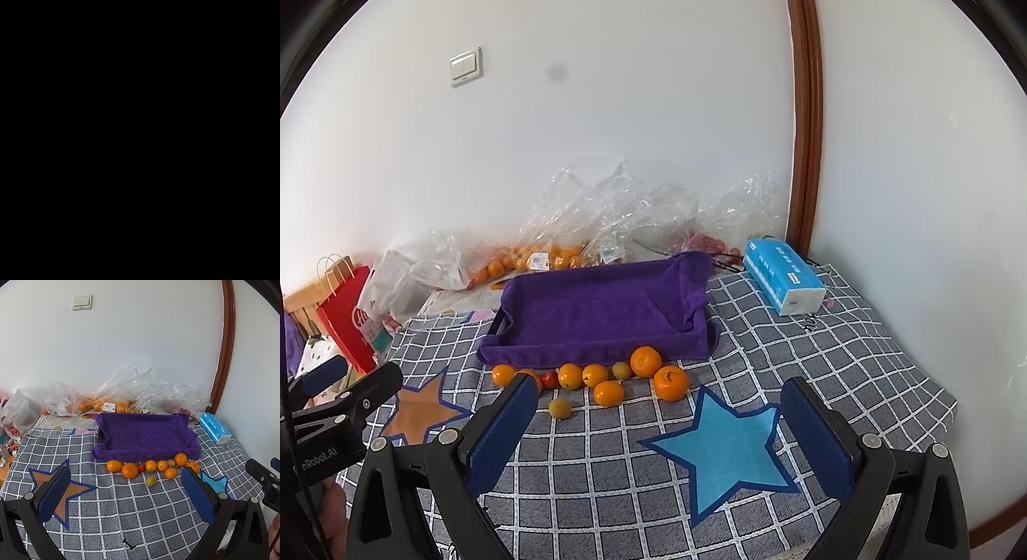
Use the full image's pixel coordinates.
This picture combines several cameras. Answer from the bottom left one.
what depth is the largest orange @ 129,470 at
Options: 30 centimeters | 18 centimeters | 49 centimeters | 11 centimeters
30 centimeters
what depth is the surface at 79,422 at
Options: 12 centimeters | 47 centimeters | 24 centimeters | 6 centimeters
47 centimeters
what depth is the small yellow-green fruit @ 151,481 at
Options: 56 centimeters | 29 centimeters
29 centimeters
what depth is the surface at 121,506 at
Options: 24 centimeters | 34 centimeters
24 centimeters
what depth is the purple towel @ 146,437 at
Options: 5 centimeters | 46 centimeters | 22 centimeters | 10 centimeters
46 centimeters
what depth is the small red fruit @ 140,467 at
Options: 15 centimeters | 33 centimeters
33 centimeters
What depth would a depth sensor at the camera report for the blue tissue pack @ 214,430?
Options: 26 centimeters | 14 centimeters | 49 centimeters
49 centimeters
